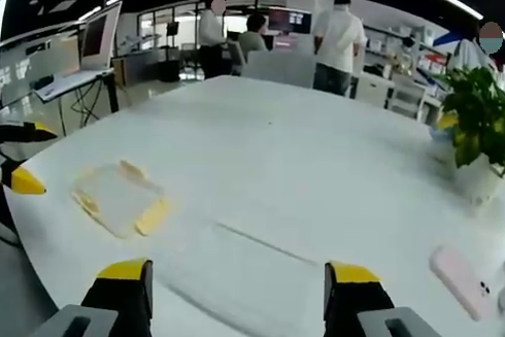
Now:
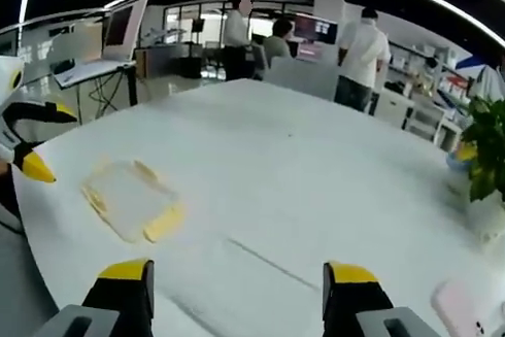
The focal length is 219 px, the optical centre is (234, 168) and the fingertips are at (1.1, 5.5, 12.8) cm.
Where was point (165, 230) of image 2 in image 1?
[156, 222]
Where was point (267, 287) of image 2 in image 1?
[261, 266]
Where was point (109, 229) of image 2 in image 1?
[101, 228]
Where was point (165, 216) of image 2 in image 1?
[153, 210]
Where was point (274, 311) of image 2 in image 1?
[271, 289]
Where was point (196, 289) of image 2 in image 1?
[191, 275]
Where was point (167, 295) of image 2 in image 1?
[164, 283]
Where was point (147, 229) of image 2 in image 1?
[138, 223]
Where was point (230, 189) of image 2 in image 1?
[215, 178]
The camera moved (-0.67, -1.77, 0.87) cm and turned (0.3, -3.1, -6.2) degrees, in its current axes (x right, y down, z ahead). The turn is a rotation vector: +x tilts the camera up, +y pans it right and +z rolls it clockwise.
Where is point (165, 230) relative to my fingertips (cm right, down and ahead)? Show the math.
Match in image 1: (156, 222)
Lens distortion: small
Without the rotation = (156, 222) rotated by (-0.3, 3.1, 6.2) degrees = (164, 214)
Disparity in y = 214 − 230 = -16 px
Pixels from centre = 214 − 168 = 46 px
Depth = (focal length × move down − pixels from centre × move ahead) / disparity = (219 × (-1.77) − 46 × 0.87) / (-16) = (-387.63 − 40.02) / (-16) = -427.65 / (-16) = 26.7 cm
Right of the camera ≈ -8.9 cm
Down from the camera ≈ 8.1 cm
From the fingertips = (right, down, depth) − fingertips = (-8.9, 8.1, 26.7) − (1.1, 5.5, 12.8) = (-10.0, 2.6, 13.9) cm
Would closing now pinch that exact spot? no
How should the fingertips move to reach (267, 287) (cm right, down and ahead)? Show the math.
Match in image 1: (261, 266)
Lens distortion: too large to triangulate
Estimated depth ≈ 21.6 cm
Right of the camera ≈ 3.7 cm
Down from the camera ≈ 13.1 cm
From the fingertips = (right, down, depth) − fingertips = (3.7, 13.1, 21.6) − (1.1, 5.5, 12.8) = (2.6, 7.6, 8.8) cm
Would closing now pinch that exact spot? no
